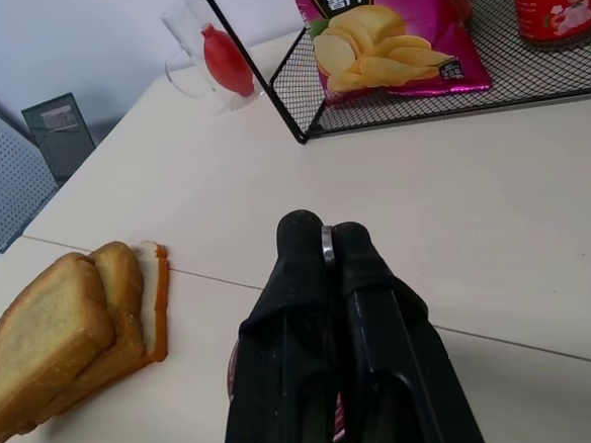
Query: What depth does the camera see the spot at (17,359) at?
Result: From where the picture was taken, the spot at (17,359) is about 28.3 centimetres away.
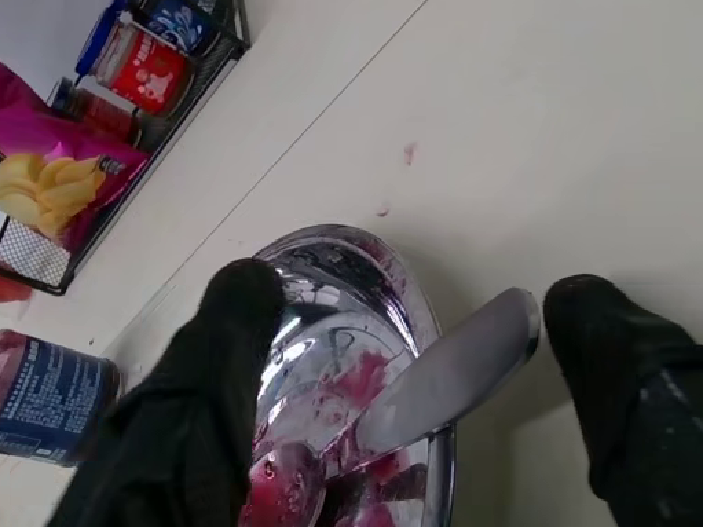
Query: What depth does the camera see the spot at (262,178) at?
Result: From where the picture was taken, the spot at (262,178) is about 27.1 centimetres away.
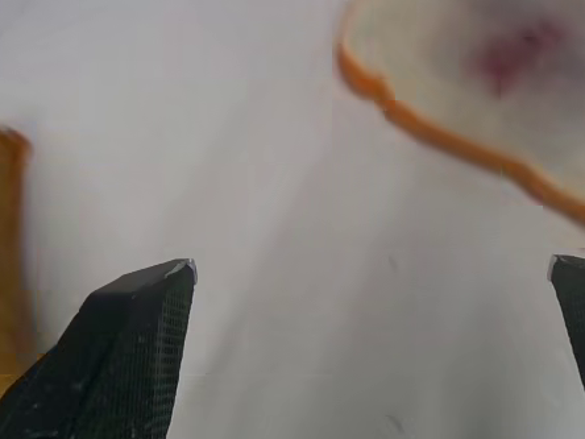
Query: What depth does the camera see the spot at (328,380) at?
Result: From where the picture was taken, the spot at (328,380) is about 16.4 centimetres away.
